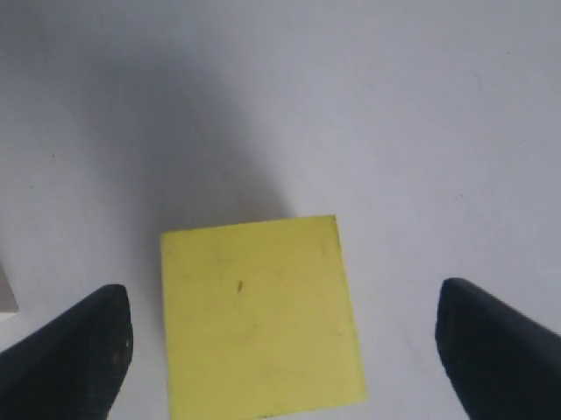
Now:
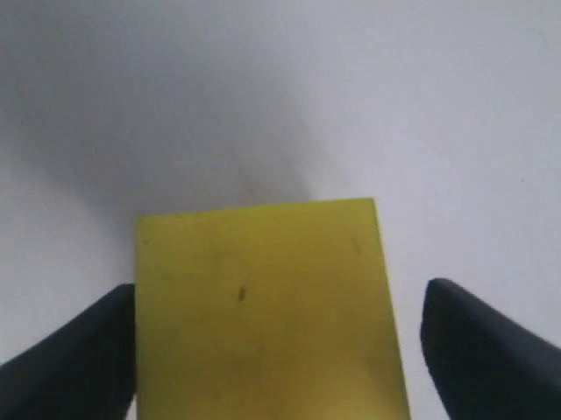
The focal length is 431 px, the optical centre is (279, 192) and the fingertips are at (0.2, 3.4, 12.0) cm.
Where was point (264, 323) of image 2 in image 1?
[257, 308]
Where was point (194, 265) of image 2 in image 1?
[204, 268]
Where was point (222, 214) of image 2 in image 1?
[223, 230]
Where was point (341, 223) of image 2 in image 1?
[310, 235]
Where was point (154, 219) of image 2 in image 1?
[172, 234]
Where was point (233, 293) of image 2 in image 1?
[233, 287]
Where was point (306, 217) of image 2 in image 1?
[285, 231]
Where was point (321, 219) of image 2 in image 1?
[296, 232]
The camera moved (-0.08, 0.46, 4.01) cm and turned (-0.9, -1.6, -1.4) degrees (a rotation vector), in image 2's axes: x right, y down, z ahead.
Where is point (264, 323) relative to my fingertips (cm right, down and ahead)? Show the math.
Match in image 1: (257, 308)
Lens distortion: small
Corrected for the turn = (257, 308) rotated by (0.9, 1.6, 1.4) degrees = (266, 300)
Disparity in y = 300 - 323 = -23 px
Pixels from centre = 300 - 192 = 108 px
Depth = (focal length × move down - pixels from centre × move ahead) / disparity = (431 × 0.46 - 108 × 4.01) / (-23) = (198.26 - 433.08) / (-23) = -234.82 / (-23) = 10.2 cm
Right of the camera = (x - centre x) × depth / focal length = (264 - 279) × 10.2 / 431 = -0.4 cm
Down from the camera = (y - centre y) × depth / focal length = (323 - 192) × 10.2 / 431 = 3.1 cm
From the fingertips = (right, down, depth) - fingertips = (-0.4, 3.1, 10.2) - (0.2, 3.4, 12.0) = (-0.6, -0.3, -1.8) cm
Between the fingers? yes
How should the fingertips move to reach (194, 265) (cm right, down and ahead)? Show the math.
Match in image 1: (204, 268)
Lens distortion: small
Corrected for the turn = (204, 268) rotated by (0.9, 1.6, 1.4) degrees = (215, 259)
Disparity in x = 215 - 194 = 21 px
Pixels from centre = 215 - 279 = -64 px
Depth = (focal length × move right - pixels from centre × move ahead) / disparity = (431 × (-0.08) - (-64) × 4.01) / 21 = (-34.48 - (-256.64)) / 21 = 222.16 / 21 = 10.6 cm
Right of the camera = (x - centre x) × depth / focal length = (194 - 279) × 10.6 / 431 = -2.1 cm
Down from the camera = (y - centre y) × depth / focal length = (265 - 192) × 10.6 / 431 = 1.8 cm
From the fingertips = (right, down, depth) - fingertips = (-2.1, 1.8, 10.6) - (0.2, 3.4, 12.0) = (-2.3, -1.6, -1.4) cm
Between the fingers? no
